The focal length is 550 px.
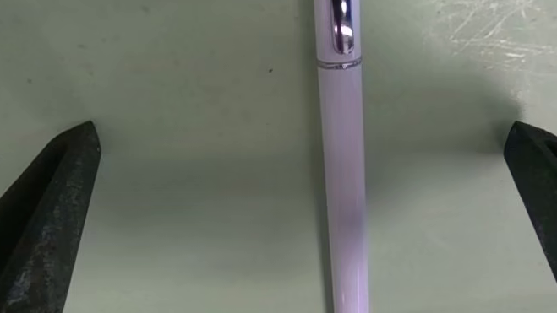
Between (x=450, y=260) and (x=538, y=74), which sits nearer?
(x=538, y=74)

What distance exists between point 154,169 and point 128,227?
18mm

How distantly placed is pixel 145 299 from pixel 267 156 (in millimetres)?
54

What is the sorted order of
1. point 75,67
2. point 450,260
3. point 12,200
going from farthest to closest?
point 450,260, point 75,67, point 12,200

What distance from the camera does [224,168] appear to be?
0.425 feet

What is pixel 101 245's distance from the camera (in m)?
0.137

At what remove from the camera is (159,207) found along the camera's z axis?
0.134m

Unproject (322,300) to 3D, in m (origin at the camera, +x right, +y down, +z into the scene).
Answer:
(0.012, 0.039, 0.149)

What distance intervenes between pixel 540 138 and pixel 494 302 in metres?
0.060

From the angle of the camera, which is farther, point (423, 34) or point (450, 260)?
point (450, 260)

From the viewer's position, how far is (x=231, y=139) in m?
0.126

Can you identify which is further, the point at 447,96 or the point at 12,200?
the point at 447,96

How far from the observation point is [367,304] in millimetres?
143

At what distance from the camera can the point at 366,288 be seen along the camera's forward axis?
14.1 centimetres

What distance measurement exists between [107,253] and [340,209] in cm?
6.0

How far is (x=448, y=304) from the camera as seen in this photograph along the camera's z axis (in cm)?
15.1

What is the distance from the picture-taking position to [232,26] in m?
0.115

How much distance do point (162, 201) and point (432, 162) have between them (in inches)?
2.58

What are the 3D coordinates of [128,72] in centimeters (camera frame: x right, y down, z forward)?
(-3.3, -1.8, 11.8)

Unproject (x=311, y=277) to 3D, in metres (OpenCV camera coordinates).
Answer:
(0.009, 0.032, 0.145)

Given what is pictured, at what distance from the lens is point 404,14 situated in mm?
115

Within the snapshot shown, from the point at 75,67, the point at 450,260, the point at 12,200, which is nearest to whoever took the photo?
the point at 12,200
